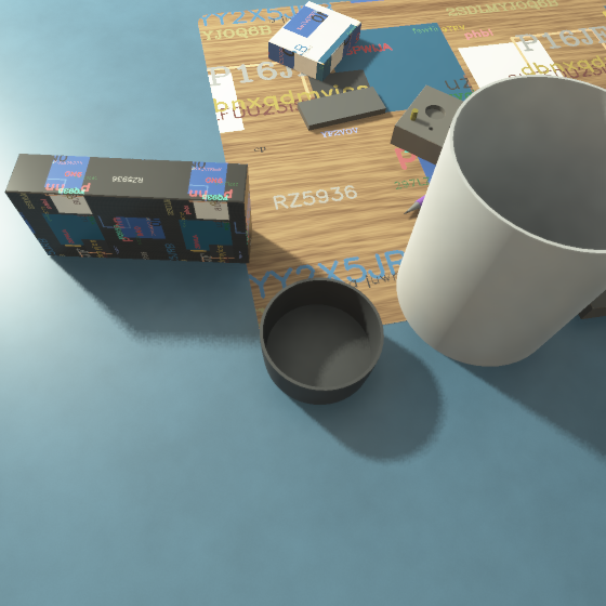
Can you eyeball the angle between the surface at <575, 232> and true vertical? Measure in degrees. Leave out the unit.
1
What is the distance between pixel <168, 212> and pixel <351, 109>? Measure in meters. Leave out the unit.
0.23
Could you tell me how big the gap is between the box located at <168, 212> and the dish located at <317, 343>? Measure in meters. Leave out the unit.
0.05
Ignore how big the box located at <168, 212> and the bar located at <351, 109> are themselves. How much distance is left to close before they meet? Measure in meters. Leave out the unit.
0.13
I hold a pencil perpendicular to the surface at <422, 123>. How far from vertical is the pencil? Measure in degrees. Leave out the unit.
2
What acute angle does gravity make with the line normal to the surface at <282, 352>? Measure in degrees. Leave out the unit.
0
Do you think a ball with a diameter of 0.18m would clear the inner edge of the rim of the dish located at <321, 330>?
No
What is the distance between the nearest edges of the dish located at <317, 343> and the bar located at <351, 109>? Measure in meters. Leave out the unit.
0.19
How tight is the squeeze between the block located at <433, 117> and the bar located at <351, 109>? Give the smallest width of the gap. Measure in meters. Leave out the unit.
0.02
